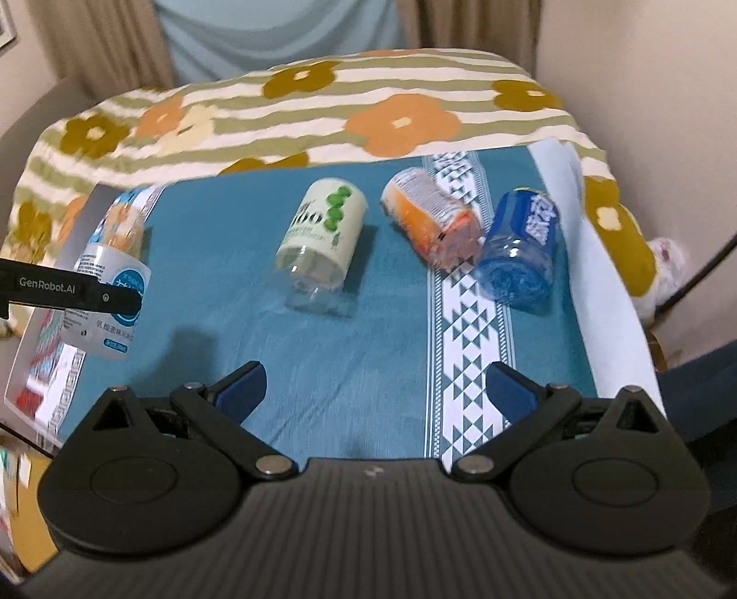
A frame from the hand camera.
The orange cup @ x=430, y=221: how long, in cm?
Roughly 10.1 cm.
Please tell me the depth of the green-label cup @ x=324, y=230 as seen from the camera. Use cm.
Roughly 27.2 cm from the viewpoint.
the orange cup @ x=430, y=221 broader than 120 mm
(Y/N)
N
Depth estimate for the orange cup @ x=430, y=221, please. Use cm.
The depth is 27.2 cm.
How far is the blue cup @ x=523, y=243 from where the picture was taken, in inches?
It's about 9.5 in away.
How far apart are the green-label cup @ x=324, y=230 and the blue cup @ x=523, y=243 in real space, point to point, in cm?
Around 15.5 cm.
